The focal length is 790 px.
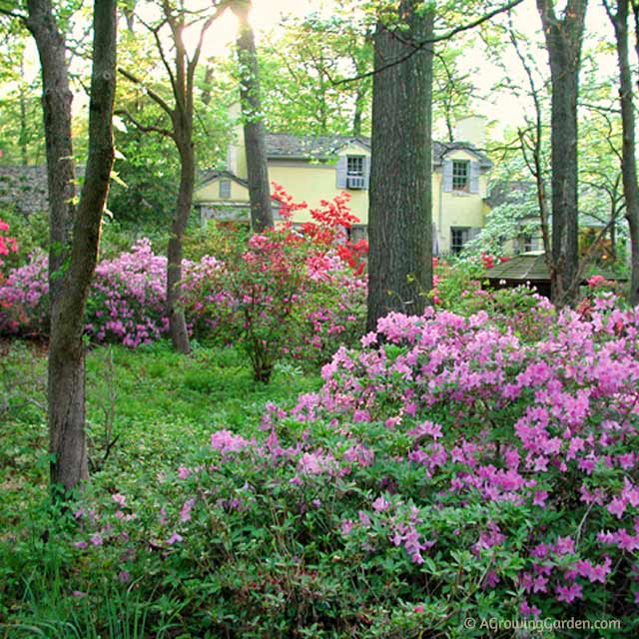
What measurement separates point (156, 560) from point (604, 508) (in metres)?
1.47

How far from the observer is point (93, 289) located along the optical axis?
10.8m

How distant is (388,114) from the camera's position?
6.66 metres

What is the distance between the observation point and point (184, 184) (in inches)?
386

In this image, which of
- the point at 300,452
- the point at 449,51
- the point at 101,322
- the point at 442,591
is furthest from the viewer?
the point at 449,51

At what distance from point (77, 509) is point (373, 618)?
1.41m

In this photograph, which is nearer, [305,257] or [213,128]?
[305,257]

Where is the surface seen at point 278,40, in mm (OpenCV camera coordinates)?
(-878, -5912, 16703)

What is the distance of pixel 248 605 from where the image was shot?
7.67 feet

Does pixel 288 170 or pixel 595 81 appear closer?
pixel 595 81

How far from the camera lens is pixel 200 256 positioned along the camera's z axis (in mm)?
10531

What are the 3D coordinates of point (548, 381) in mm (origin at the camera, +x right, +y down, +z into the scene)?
(803, 219, 2764)

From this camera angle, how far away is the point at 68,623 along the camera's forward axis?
239 cm

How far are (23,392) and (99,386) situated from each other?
0.93 metres

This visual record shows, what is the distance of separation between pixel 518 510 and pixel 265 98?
19105 millimetres

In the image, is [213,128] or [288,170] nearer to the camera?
[213,128]

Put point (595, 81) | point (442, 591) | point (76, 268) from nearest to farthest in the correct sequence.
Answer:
point (442, 591)
point (76, 268)
point (595, 81)

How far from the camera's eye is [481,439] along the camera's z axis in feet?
9.16

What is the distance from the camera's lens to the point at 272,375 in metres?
8.12

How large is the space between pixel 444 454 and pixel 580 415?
0.47 metres

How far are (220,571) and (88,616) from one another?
46cm

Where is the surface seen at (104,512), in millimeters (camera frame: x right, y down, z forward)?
(-828, 744, 3035)

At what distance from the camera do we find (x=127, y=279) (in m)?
11.0
